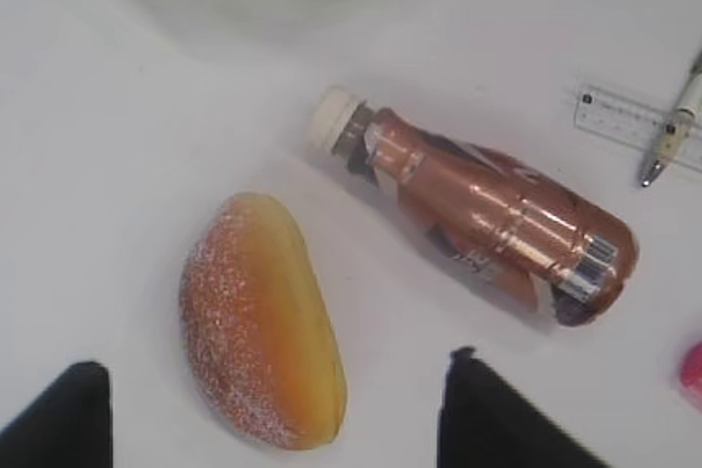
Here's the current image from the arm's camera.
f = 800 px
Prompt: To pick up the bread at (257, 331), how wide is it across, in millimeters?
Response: I'd put it at 61 mm.

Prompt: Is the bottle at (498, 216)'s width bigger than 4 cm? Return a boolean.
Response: true

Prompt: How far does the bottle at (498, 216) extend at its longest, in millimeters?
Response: Somewhere around 163 mm.

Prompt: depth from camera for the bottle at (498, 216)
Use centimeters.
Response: Roughly 37.1 cm.

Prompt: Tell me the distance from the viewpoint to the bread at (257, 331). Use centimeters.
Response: Its depth is about 32.6 cm.

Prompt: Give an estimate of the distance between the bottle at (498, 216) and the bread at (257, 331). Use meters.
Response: Just about 0.127 m.

